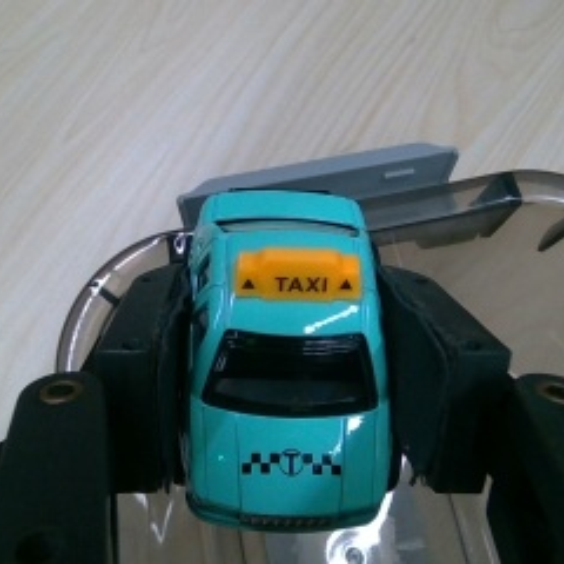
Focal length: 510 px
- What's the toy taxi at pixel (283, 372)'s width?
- Approx. 0.034 m.
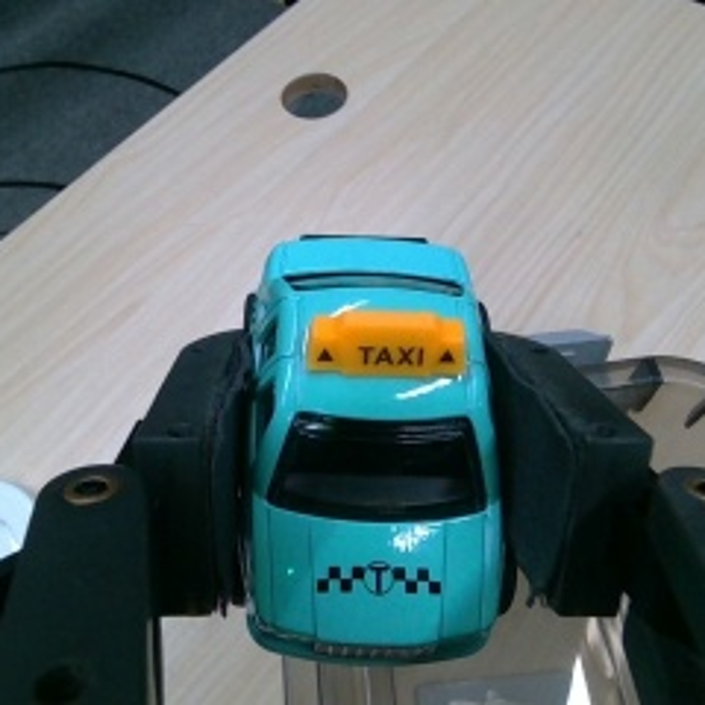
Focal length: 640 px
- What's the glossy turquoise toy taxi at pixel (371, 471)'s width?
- Approx. 0.034 m.
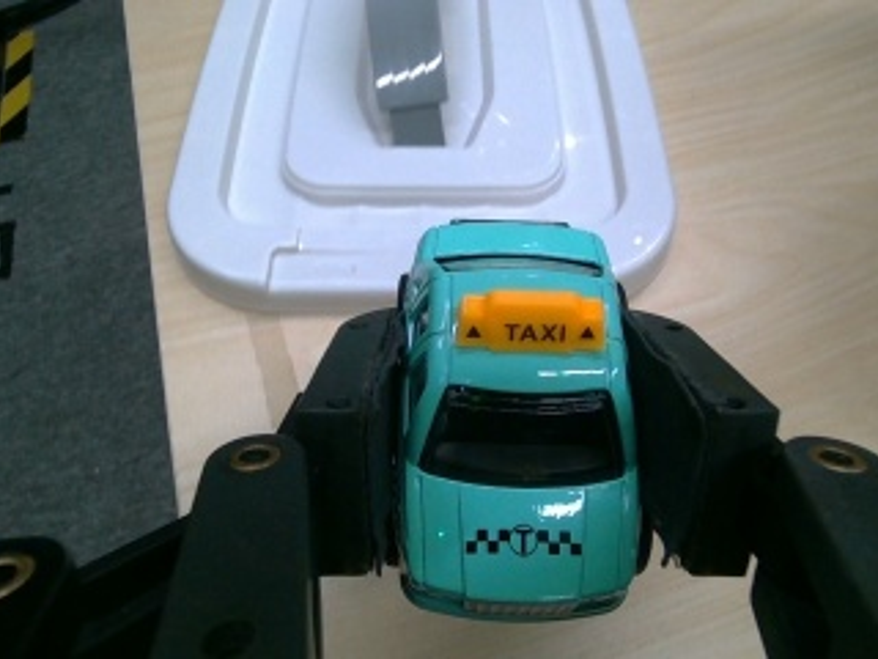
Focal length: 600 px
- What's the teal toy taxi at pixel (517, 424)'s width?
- Approx. 0.034 m.
